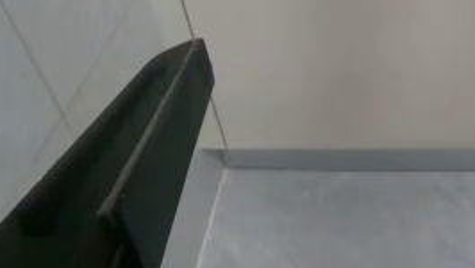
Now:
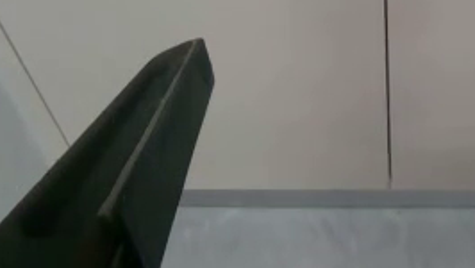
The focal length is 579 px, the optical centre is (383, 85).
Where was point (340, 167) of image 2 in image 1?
[468, 125]
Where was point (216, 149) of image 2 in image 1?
[355, 106]
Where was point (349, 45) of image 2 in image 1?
out of view
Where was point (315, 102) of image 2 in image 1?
[458, 60]
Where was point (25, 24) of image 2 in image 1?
out of view
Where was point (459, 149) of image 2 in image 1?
out of view
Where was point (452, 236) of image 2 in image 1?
out of view
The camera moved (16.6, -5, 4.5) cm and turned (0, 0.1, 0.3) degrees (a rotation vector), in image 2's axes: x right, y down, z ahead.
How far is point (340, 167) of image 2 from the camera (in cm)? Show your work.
Match in image 1: (468, 125)
Lens distortion: small
With the camera's turn undone = (468, 125) rotated by (0, -0.1, -0.3) degrees = (467, 125)
Shift in x = 467 - 340 = 127 px
Pixels from centre = 467 - 383 = 84 px
Depth = (focal length * move right - pixels from centre * move ahead) / shift = (579 * 16.6 - 84 * 4.5) / 127 = (9611.4 - 378) / 127 = 9233.4 / 127 = 72.7 cm
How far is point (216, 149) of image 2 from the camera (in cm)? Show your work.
Match in image 1: (355, 106)
Lens distortion: small
With the camera's turn undone = (355, 106) rotated by (0, -0.1, -0.3) degrees = (354, 106)
Shift in x = 354 - 216 = 138 px
Pixels from centre = 354 - 383 = -29 px
Depth = (focal length * move right - pixels from centre * move ahead) / shift = (579 * 16.6 - (-29) * 4.5) / 138 = (9611.4 - (-130.5)) / 138 = 9741.9 / 138 = 70.6 cm
